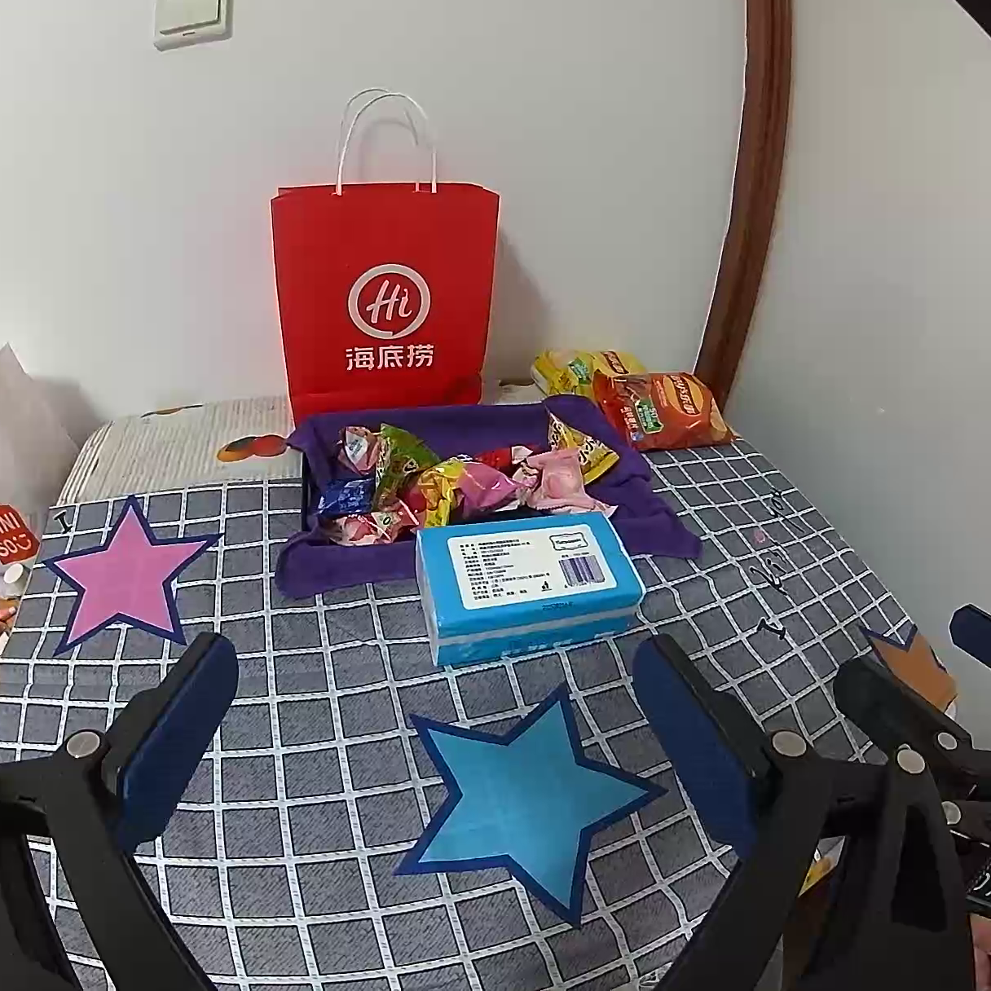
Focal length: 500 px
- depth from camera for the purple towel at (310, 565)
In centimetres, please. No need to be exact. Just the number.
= 38
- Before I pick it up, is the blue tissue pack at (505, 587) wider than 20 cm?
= no
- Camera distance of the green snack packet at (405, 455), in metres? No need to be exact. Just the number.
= 0.42
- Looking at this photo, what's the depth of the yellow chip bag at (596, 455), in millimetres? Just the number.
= 501
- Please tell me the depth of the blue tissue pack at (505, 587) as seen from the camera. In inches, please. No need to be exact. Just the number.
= 13
